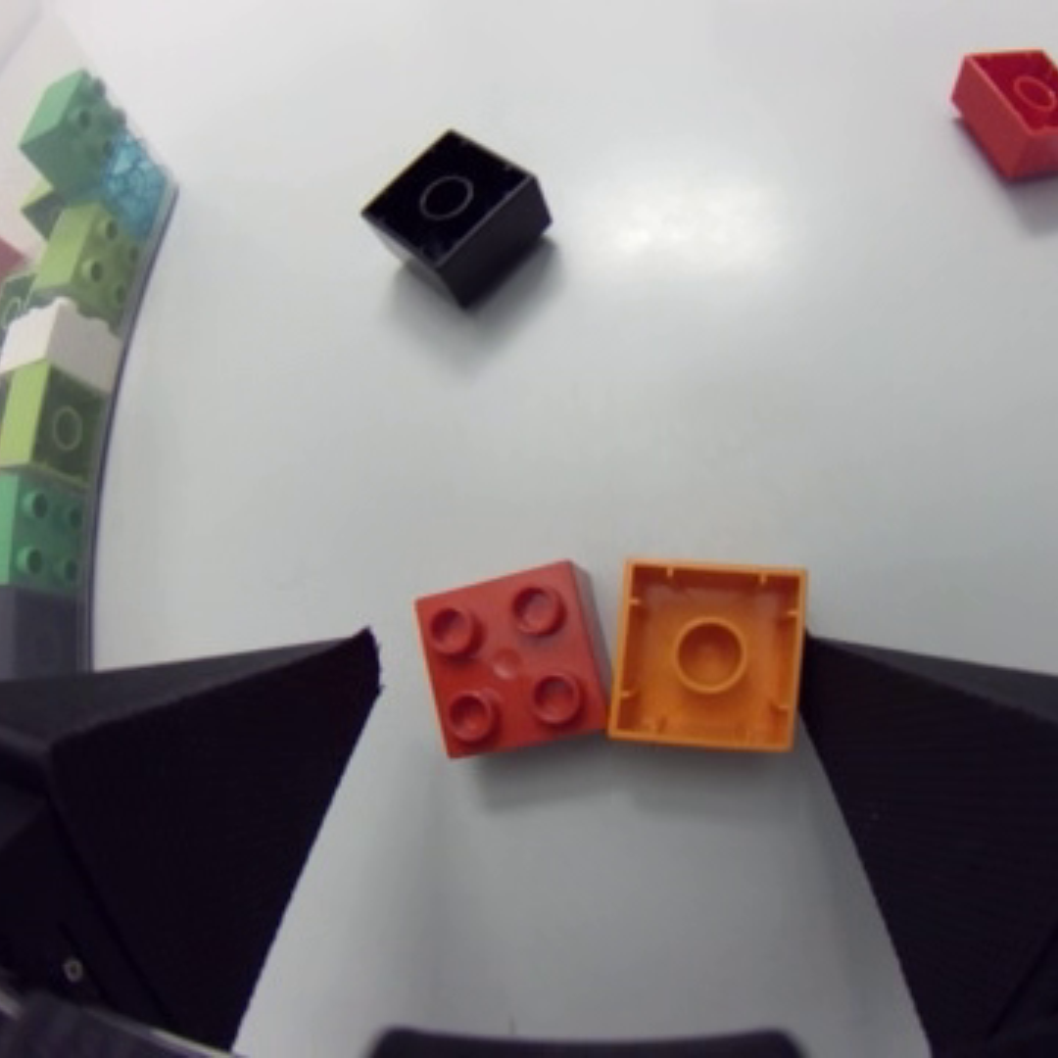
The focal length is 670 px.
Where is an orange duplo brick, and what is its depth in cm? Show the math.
Position in the image: (712, 618)
Opposite edges: (700, 744), (717, 565)
Size in the image = sqrt((717 - 700)**2 + (744 - 565)**2) = 180 px
Physical size ~ 3.1 cm
Depth = focal length * physical size / size in the image = 670 * 3.1 / 180 = 11.5 cm
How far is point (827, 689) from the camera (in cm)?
10.4
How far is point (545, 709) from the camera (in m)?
0.113
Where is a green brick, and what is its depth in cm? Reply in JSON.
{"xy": [45, 430], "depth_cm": 14.3}
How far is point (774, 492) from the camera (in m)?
0.135
